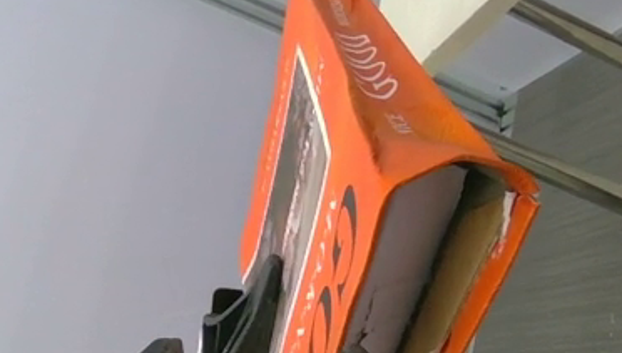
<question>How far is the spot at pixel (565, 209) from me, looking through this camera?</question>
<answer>It's 888mm away.</answer>
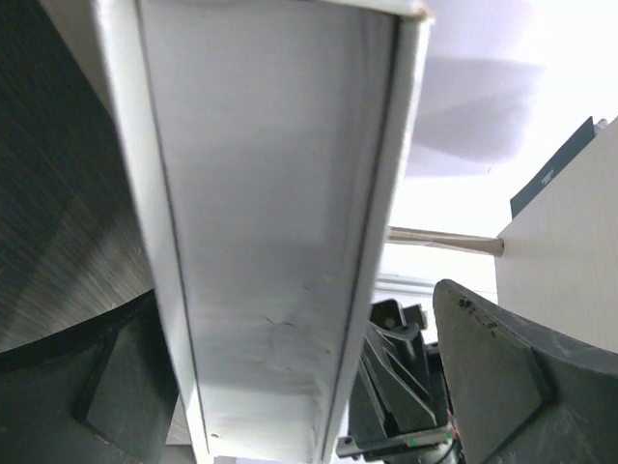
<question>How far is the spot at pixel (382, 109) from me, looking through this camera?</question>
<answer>It's 62mm away.</answer>
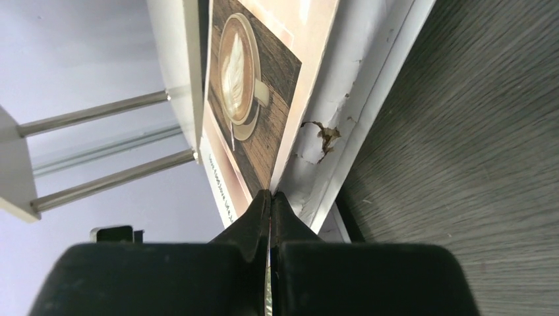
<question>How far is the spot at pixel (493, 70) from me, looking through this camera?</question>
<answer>It's 123mm away.</answer>
